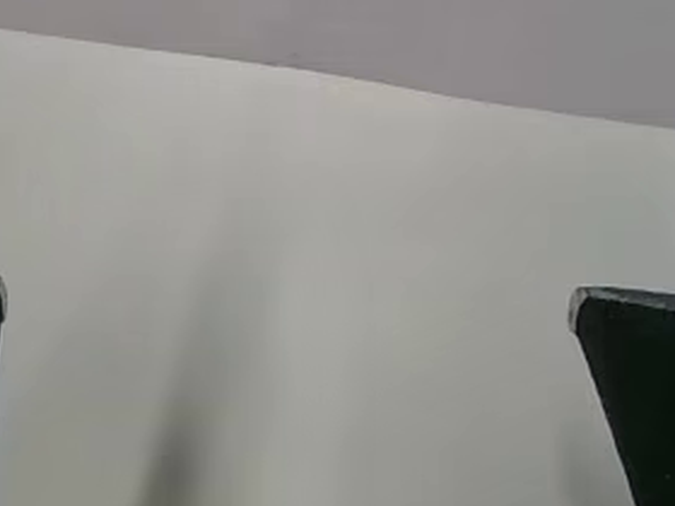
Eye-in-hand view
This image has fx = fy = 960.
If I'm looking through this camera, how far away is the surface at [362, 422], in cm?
roughly 15.5 cm

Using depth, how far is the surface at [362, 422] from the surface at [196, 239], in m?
roughly 0.050 m

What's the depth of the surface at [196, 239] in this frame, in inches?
roughly 7.1 in

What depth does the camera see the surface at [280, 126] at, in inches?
roughly 8.4 in

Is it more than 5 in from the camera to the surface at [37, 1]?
yes

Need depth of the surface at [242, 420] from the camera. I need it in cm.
roughly 15.2 cm

